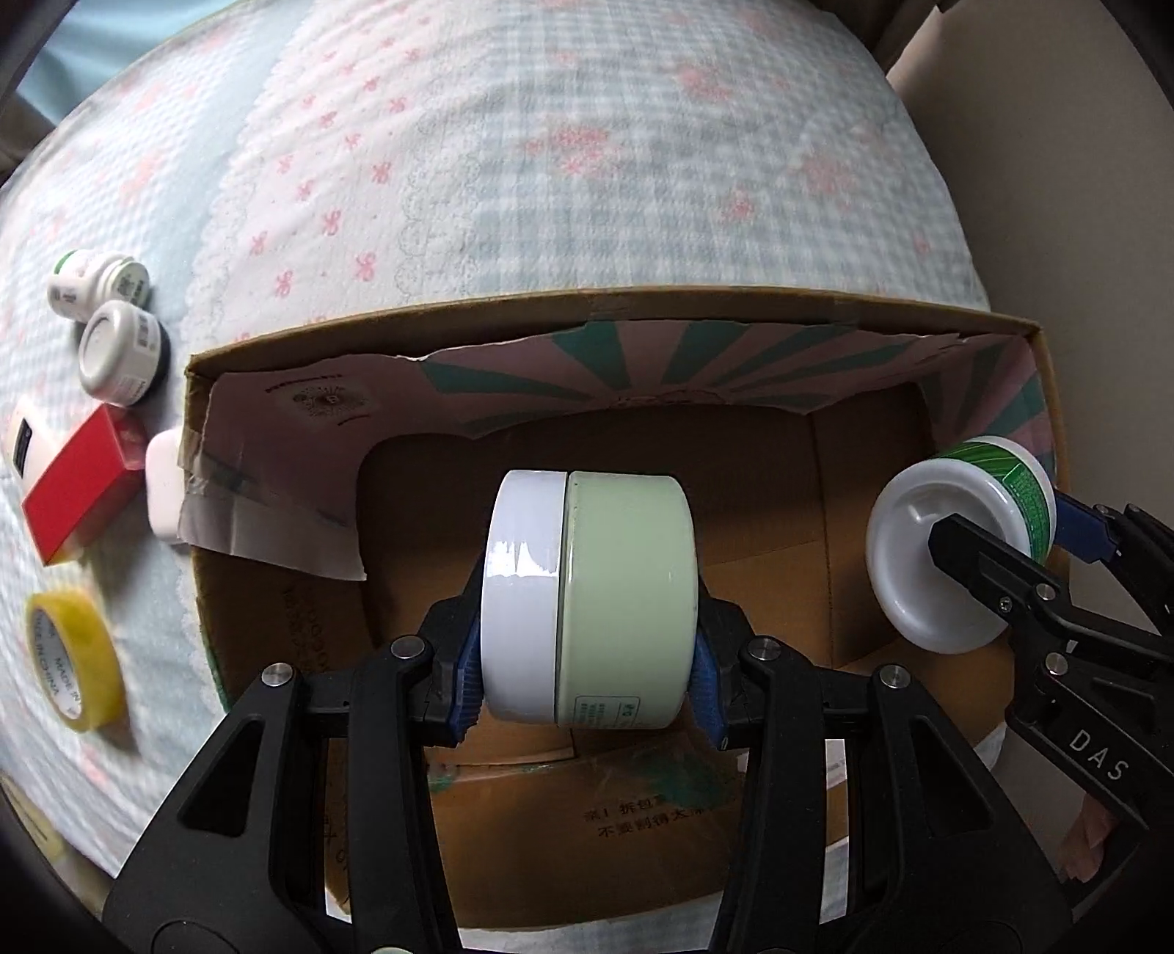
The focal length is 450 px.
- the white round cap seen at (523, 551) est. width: 15 mm.
